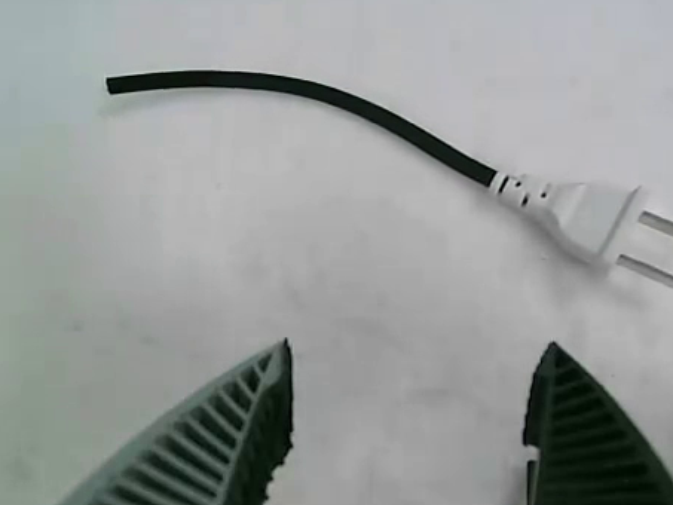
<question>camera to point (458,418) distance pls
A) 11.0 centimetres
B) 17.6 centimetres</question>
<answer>B)</answer>
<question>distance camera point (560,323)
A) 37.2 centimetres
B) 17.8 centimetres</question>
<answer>B)</answer>
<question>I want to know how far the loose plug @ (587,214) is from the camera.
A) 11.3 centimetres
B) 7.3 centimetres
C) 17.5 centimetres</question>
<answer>C)</answer>
